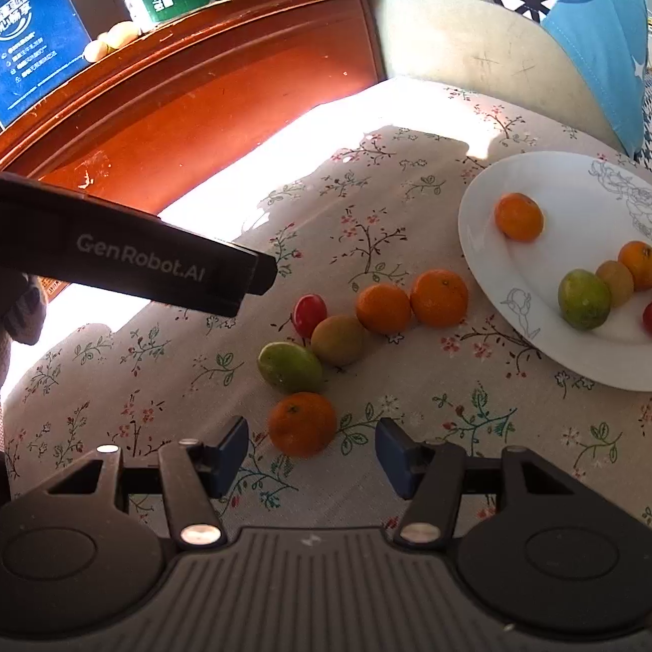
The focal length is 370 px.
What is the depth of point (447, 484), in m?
0.072
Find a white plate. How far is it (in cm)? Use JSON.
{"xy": [597, 207], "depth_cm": 20.1}
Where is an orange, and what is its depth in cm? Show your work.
Position in the image: (302, 424)
Edge pixels: (273, 444), (331, 405)
Span in pixels = √((331 − 273)² + (444 − 405)²) = 70 px
Real span ≈ 3.2 cm
Depth = focal length × real span ÷ span in pixels = 370 × 3.2 ÷ 70 = 16.9 cm
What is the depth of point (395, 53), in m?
0.363
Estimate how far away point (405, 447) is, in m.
0.094
